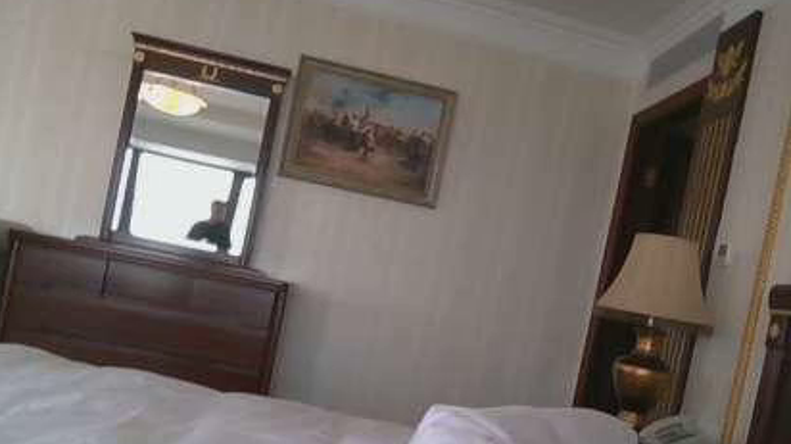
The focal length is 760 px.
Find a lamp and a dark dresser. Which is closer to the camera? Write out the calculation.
Lamp: pixel (653, 293), depth ≈ 261.0 cm
Dark dresser: pixel (85, 300), depth ≈ 314.5 cm
Comparison: 261.0 < 314.5
Closer to the camera: lamp
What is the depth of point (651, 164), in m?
3.804
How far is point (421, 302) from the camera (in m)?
3.840
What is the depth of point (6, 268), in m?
3.133
